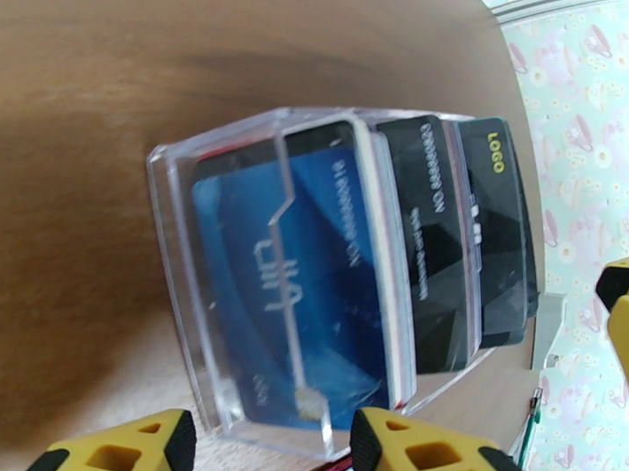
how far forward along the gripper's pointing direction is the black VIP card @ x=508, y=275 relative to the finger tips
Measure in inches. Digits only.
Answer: 1.6
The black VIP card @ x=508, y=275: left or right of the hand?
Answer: right
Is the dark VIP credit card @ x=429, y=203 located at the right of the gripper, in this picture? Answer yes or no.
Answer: Yes.
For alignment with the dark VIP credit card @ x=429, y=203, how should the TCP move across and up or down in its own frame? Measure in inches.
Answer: right by 1.6, up by 1.8
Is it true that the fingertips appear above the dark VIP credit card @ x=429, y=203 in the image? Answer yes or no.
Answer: No.
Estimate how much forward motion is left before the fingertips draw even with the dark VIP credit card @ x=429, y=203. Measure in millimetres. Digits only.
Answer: 36
